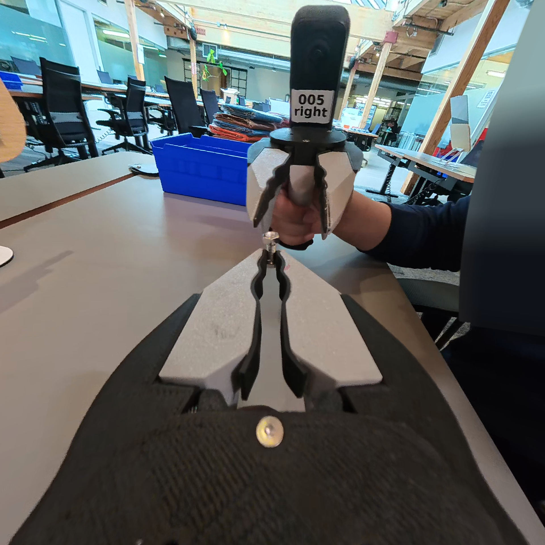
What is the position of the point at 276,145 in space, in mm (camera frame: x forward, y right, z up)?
(211, 4, 117)

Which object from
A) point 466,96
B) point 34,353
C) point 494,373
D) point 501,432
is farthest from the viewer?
point 466,96

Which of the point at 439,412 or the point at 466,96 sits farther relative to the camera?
the point at 466,96

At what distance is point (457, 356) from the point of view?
31.3cm

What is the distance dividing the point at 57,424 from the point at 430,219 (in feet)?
1.594

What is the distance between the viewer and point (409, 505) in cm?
4.0

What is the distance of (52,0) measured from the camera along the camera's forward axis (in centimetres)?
471.6

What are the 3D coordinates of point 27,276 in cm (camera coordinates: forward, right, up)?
(25.4, -27.2, -0.5)

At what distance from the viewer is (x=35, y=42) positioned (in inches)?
178.51

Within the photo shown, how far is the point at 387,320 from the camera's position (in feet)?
0.921

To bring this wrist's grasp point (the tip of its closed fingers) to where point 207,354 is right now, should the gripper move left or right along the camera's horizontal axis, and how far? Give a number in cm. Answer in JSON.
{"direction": "left", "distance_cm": 2.0}

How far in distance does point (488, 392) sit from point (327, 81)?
14.22 inches

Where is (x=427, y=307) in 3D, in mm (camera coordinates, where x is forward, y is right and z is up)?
(423, 287, -64)

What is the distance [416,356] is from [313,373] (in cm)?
23.3

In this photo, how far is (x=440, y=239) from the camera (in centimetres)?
36.0

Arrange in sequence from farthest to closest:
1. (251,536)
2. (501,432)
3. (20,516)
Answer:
(501,432) > (20,516) > (251,536)

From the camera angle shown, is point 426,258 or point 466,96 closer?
point 426,258

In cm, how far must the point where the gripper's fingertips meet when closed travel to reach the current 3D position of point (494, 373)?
30.1

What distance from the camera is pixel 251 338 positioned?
0.076 metres

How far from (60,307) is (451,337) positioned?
3.397 ft

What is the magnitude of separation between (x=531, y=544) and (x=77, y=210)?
0.616m

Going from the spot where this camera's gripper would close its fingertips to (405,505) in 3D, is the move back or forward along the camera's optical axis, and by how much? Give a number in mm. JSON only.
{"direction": "back", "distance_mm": 112}

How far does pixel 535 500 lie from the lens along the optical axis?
0.190 metres

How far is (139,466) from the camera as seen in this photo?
0.045 metres

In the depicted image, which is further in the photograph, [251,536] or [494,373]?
[494,373]

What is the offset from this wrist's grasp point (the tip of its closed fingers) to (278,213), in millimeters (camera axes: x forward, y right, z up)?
(101, 7, 50)

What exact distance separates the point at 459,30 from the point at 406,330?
767.1cm
